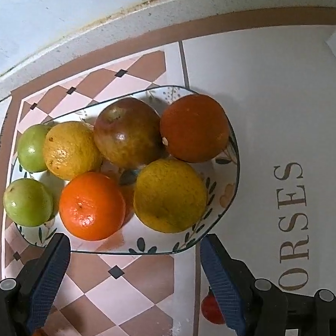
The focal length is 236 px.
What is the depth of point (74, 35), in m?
0.29
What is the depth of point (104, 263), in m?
0.23
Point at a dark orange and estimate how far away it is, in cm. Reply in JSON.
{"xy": [193, 134], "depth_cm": 15.6}
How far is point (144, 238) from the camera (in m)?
0.20
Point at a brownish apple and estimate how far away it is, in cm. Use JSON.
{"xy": [127, 137], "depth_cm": 18.2}
